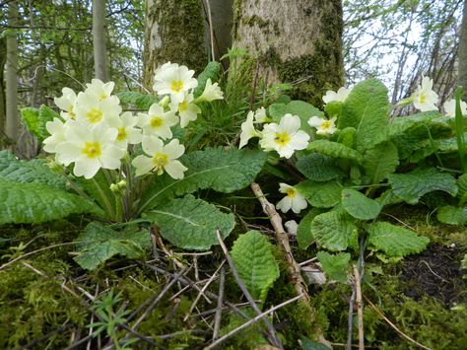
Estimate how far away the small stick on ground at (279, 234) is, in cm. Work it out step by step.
Endpoints: (255, 182), (307, 301)
True size ≈ 7.6 cm
Size in pixels = √((307 − 255)² + (301 − 182)²) = 130 px
Focal length ≈ 350 px
Depth = focal length × true size / size in pixels = 350 × 7.6 / 130 = 20.5 cm
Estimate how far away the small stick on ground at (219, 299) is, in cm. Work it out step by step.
Endpoints: (224, 266), (214, 340)
True size ≈ 3.2 cm
Size in pixels = √((224 − 214)² + (340 − 266)²) = 75 px
Depth = focal length × true size / size in pixels = 350 × 3.2 / 75 = 14.9 cm
